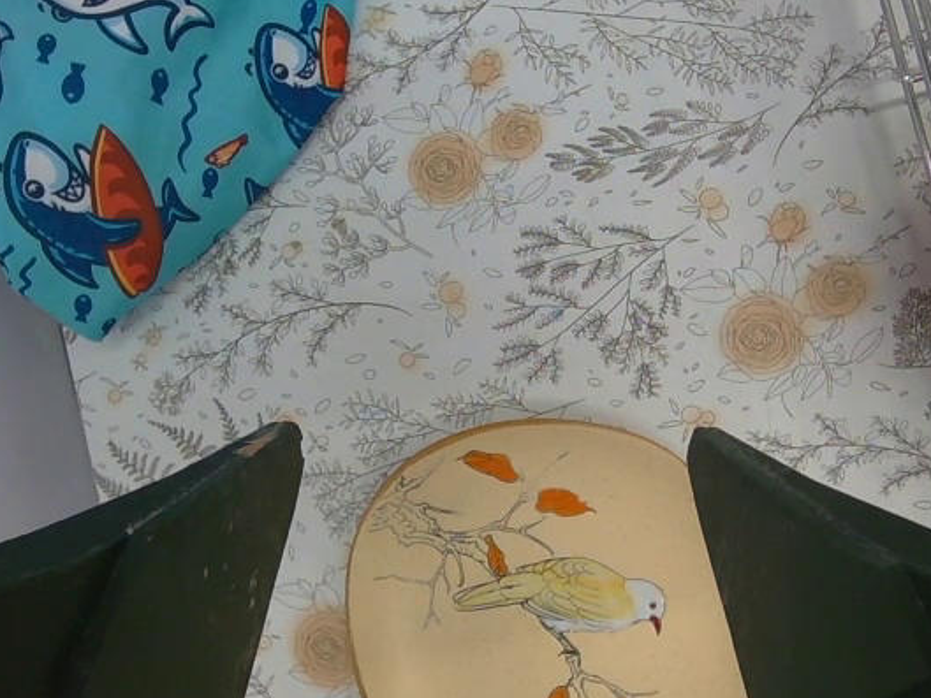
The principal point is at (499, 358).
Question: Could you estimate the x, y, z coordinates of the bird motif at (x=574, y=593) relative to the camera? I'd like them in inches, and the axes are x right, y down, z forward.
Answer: (1.5, 4.6, 13.5)

